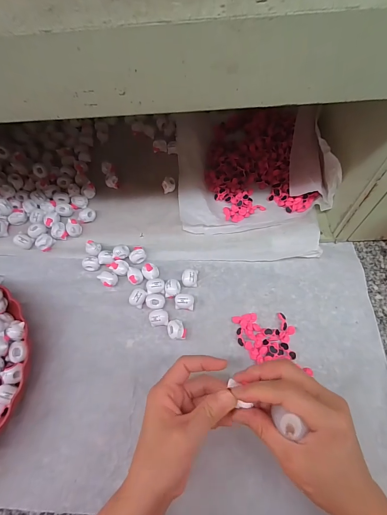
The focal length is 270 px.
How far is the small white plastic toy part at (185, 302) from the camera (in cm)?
37.3
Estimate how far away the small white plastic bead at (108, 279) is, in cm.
39.2
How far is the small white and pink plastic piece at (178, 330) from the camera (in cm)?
35.5
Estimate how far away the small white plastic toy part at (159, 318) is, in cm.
36.4
